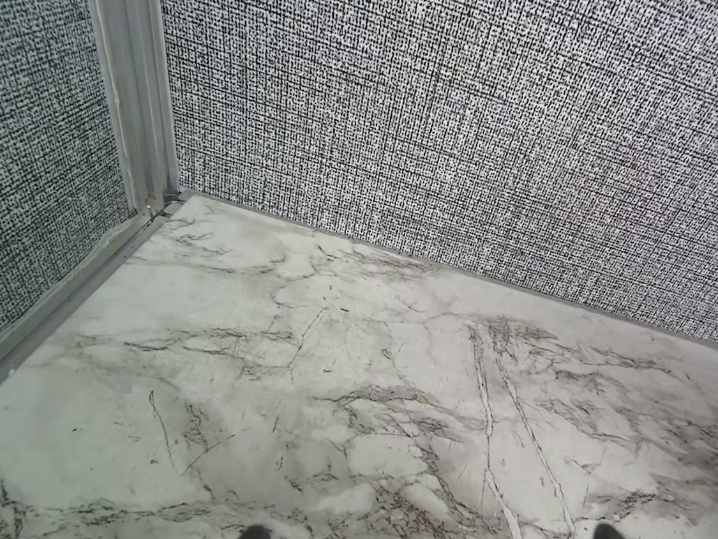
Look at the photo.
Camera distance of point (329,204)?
Looks like 0.538 m.

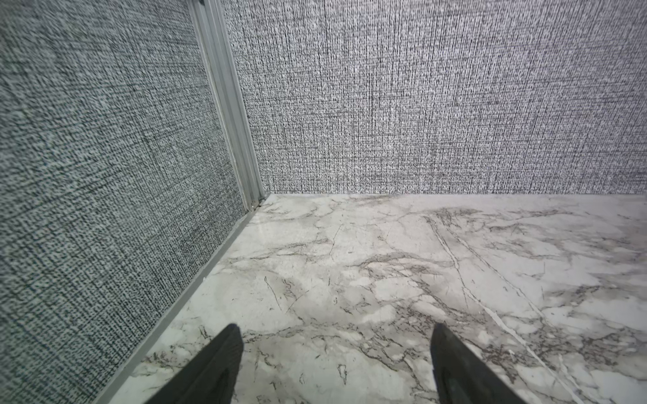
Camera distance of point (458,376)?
Looks like 0.066 m.

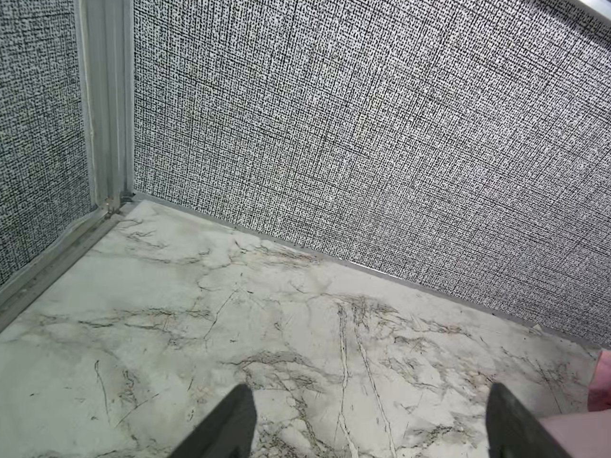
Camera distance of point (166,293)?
Looks like 0.443 m.

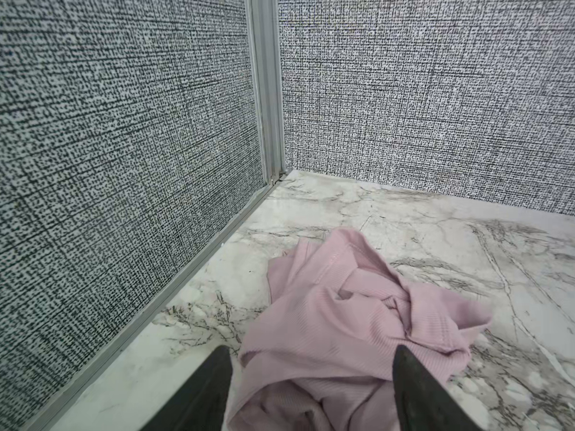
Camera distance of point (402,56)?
Looks like 0.384 m.

